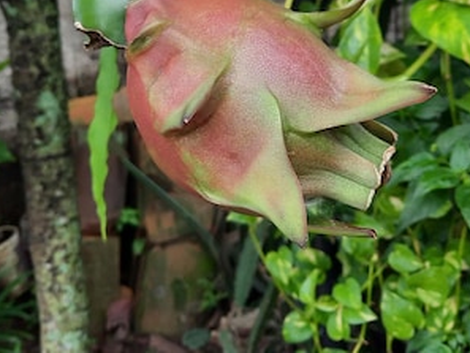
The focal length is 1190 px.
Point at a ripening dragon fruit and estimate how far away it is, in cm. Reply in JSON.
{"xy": [255, 102], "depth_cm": 50.6}
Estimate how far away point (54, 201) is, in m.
1.105
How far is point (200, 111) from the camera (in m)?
0.504
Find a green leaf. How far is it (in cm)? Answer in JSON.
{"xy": [103, 130], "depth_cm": 80.6}
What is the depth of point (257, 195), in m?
0.498
